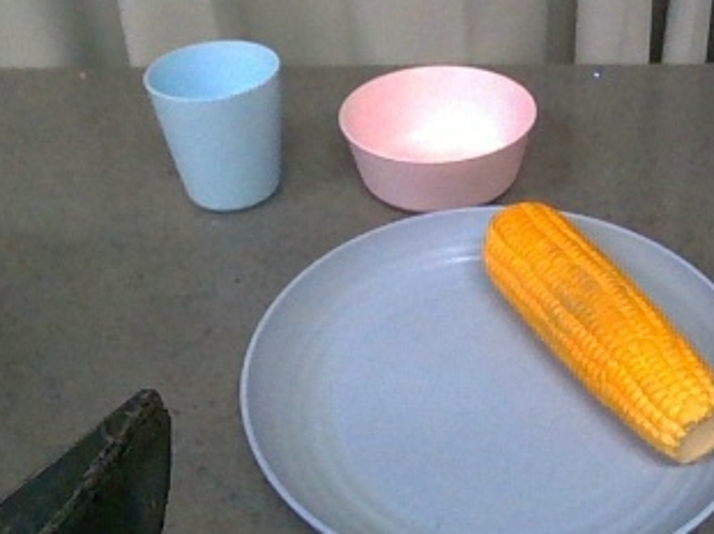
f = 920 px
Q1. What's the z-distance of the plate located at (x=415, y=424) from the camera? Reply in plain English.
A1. The distance between the lens and the plate located at (x=415, y=424) is 40.6cm.

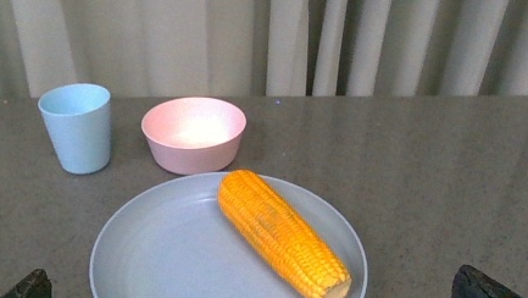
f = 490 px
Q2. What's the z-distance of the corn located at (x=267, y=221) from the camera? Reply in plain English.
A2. The distance between the lens and the corn located at (x=267, y=221) is 40.9cm.

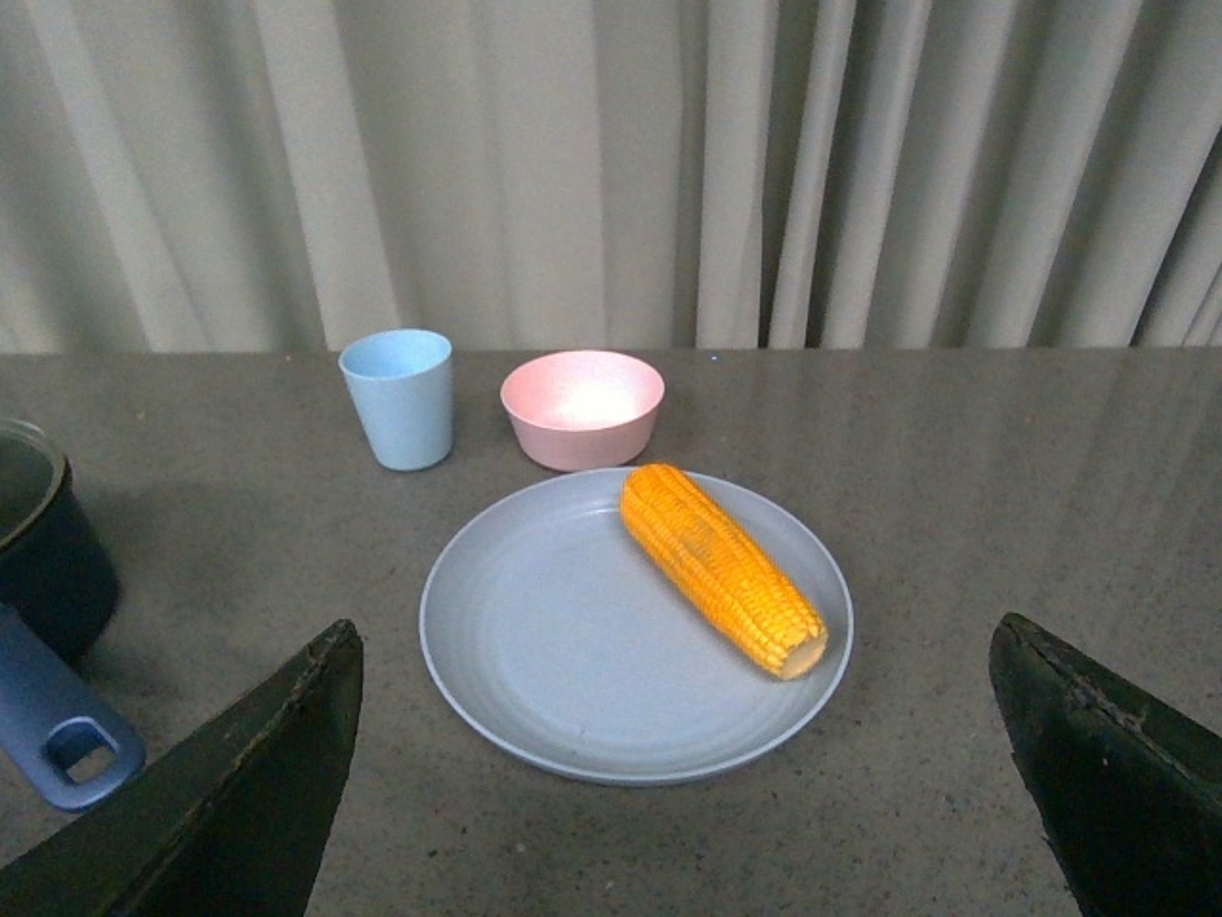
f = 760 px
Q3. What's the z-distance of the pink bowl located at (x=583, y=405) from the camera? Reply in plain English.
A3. The distance between the lens and the pink bowl located at (x=583, y=405) is 61.8cm.

